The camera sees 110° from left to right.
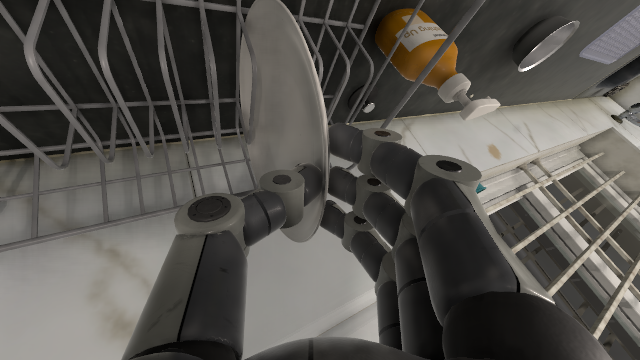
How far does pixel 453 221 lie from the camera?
62 millimetres

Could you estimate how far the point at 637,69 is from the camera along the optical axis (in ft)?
3.849

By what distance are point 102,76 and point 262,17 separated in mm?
179

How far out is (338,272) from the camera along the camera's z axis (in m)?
0.306

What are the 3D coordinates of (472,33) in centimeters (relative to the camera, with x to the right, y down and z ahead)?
(26.0, -25.0, 38.7)

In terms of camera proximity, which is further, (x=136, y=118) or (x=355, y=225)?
(x=136, y=118)

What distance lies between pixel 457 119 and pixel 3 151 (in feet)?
2.657

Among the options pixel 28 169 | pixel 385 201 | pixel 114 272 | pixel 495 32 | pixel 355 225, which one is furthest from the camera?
pixel 495 32

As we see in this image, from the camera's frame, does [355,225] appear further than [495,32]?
No

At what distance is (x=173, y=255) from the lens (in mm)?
80

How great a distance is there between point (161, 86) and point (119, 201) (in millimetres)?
144

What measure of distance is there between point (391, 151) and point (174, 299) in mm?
98

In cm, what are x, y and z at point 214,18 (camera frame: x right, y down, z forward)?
(-10.2, -15.6, 21.9)

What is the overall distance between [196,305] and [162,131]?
0.281 meters

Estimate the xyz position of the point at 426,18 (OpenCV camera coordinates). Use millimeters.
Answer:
(134, -204, 286)

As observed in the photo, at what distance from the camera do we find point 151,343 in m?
0.056

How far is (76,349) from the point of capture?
0.655 ft

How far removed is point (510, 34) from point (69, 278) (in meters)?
0.746

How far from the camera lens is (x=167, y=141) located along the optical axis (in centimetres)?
32.3

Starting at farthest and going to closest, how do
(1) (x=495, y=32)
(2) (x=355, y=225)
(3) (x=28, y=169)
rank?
(1) (x=495, y=32) > (3) (x=28, y=169) > (2) (x=355, y=225)

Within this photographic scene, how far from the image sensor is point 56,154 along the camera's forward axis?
0.272 m

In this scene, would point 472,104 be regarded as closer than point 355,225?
No

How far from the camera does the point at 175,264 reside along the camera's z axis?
0.249ft
